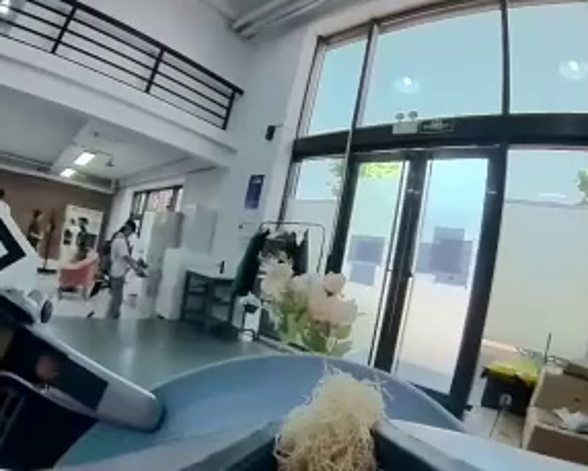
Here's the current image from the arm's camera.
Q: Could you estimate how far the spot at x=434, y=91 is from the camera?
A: ~2.93 m
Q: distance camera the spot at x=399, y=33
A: ~3.41 m
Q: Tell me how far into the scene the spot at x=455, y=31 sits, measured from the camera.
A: ~2.91 m
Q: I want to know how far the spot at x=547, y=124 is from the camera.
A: ~2.12 m
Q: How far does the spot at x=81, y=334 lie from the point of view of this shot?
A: ~2.93 m
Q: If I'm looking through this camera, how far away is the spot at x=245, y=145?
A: ~4.31 m
